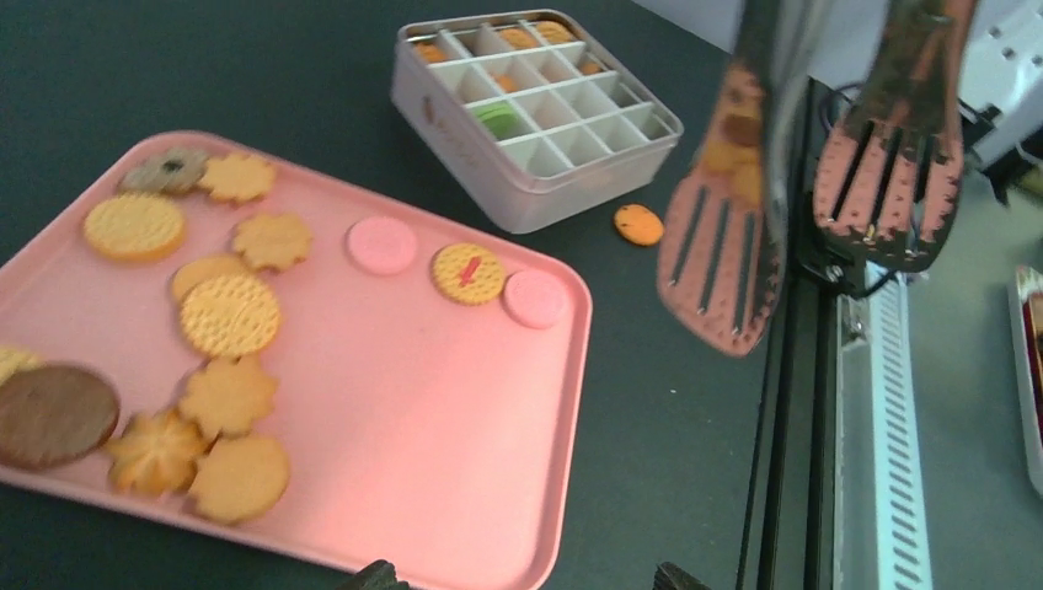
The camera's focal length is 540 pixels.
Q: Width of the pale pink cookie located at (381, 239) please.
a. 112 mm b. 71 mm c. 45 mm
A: c
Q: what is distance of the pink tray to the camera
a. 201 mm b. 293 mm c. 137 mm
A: b
